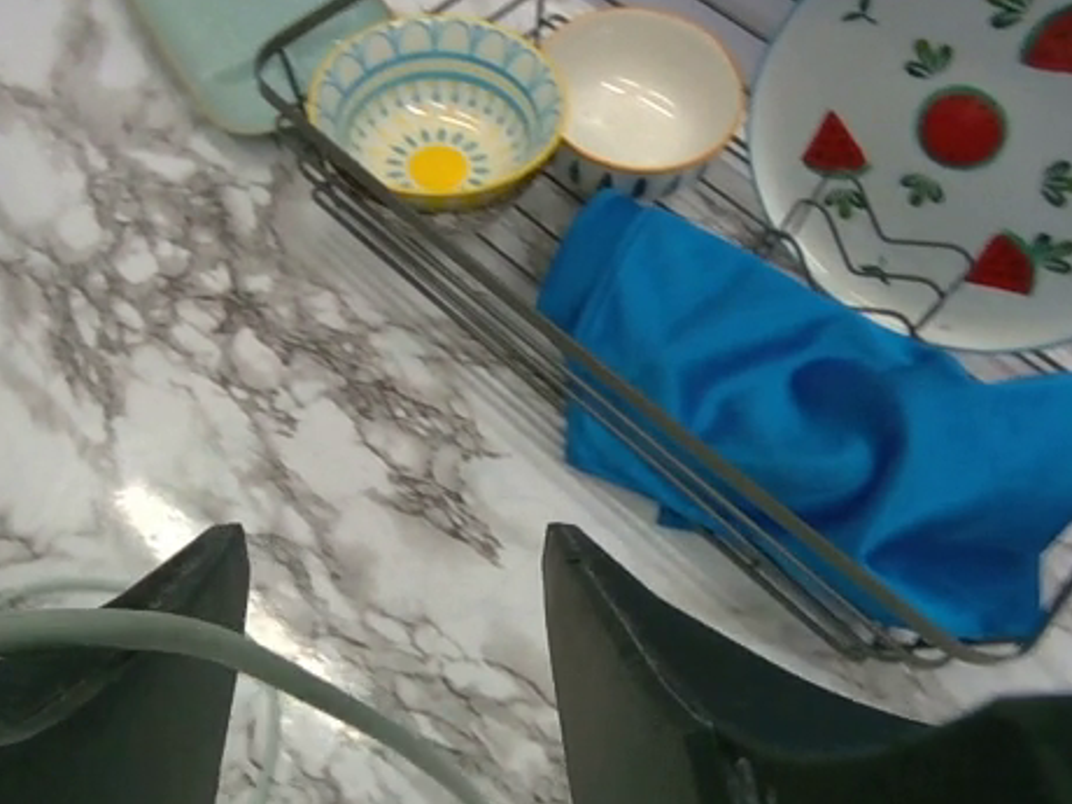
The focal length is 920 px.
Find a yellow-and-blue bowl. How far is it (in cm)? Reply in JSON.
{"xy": [441, 101], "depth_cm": 48.6}
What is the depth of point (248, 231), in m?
0.520
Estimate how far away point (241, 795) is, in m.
0.392
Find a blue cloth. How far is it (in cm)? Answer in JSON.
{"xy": [944, 478], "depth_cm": 33.2}
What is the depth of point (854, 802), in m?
0.045
